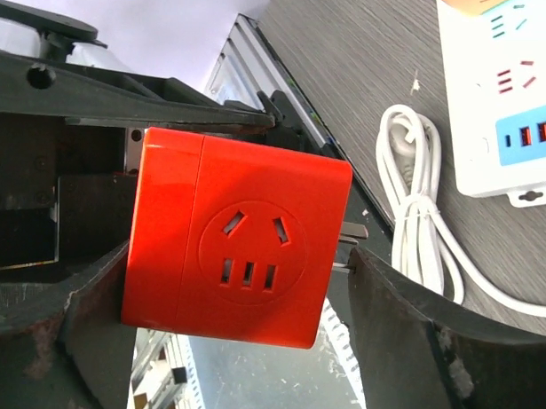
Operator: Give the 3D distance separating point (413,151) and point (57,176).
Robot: Roughly 0.271 metres in a straight line.
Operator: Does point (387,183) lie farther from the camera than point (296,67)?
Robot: Nope.
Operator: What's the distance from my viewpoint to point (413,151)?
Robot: I'd estimate 0.329 metres.
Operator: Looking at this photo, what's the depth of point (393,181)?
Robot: Approximately 0.331 metres.
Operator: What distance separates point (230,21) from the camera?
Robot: It's roughly 0.663 metres from the lens.
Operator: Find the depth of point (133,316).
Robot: That's 0.086 metres.
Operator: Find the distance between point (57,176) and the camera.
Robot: Roughly 0.165 metres.
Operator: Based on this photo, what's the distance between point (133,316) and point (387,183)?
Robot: Roughly 0.283 metres.
